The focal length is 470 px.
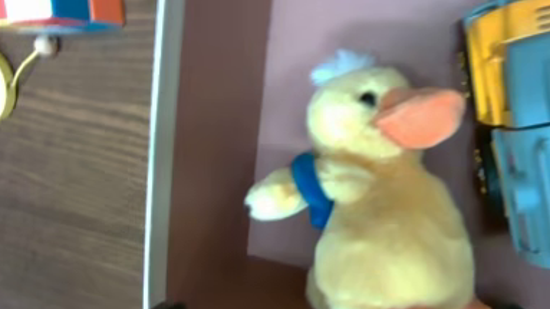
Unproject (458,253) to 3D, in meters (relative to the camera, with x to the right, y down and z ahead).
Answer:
(0.067, 0.036, 0.162)

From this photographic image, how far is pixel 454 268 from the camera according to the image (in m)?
0.159

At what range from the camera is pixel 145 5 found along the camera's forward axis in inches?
10.42

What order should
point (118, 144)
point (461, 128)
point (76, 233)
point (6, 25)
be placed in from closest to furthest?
point (461, 128), point (6, 25), point (118, 144), point (76, 233)

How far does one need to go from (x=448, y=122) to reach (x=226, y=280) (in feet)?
0.426

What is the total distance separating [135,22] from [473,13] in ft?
0.593

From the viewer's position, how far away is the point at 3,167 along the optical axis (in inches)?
12.58

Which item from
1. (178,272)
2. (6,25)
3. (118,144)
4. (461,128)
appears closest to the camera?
(178,272)

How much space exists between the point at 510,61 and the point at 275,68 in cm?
12.5

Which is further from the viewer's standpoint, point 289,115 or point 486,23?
point 289,115

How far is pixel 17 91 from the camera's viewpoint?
0.305m

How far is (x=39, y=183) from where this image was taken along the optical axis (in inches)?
12.25

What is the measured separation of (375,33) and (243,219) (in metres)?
0.117

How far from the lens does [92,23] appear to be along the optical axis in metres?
0.254

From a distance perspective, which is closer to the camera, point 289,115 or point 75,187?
point 289,115

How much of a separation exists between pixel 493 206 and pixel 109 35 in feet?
0.742

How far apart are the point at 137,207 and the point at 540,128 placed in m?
0.225

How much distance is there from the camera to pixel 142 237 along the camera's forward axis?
29.0cm

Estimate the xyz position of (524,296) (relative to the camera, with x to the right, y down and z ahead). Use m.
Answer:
(0.122, 0.070, 0.214)

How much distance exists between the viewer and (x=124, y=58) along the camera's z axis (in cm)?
27.5

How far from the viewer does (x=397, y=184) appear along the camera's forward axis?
0.172 meters

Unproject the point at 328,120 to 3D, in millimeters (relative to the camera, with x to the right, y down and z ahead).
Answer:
(22, -14, 187)

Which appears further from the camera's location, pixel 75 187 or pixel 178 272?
pixel 75 187
